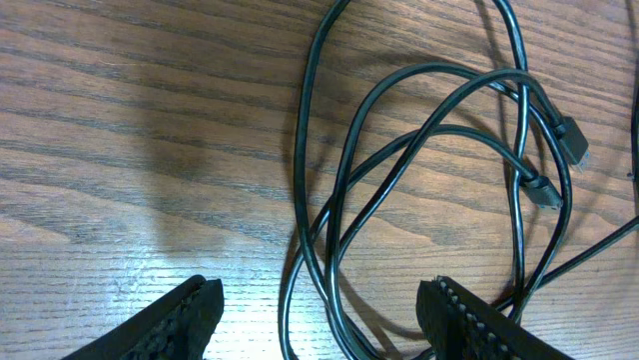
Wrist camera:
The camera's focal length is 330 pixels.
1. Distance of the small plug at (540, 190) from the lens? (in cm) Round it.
approximately 17 centimetres
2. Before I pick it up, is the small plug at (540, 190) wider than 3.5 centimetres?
no
